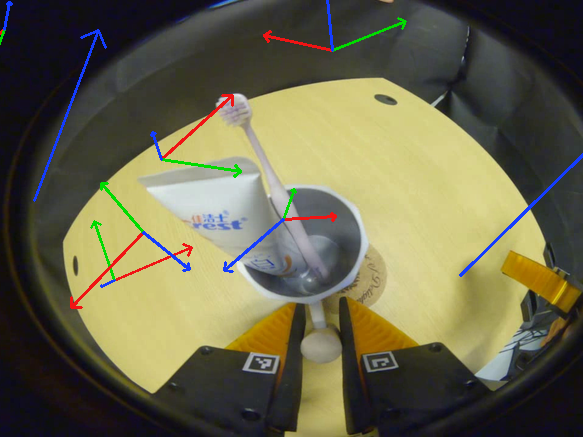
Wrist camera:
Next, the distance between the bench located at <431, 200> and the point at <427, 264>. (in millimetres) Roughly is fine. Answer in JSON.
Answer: {"result_mm": 112}
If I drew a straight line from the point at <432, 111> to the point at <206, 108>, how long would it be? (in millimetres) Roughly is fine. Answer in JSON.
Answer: {"result_mm": 555}
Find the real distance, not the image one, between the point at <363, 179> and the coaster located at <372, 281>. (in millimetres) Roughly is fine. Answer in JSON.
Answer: {"result_mm": 158}
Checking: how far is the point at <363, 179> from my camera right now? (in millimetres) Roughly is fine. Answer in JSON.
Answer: {"result_mm": 256}
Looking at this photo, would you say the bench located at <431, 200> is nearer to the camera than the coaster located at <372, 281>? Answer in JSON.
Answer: {"result": false}
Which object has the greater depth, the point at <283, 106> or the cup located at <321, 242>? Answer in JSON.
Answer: {"result": "point at <283, 106>"}
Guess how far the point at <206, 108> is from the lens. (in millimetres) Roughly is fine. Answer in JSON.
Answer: {"result_mm": 345}
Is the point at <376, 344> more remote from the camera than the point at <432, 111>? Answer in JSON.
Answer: {"result": false}
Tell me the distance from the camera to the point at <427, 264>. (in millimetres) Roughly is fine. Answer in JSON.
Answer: {"result_mm": 200}
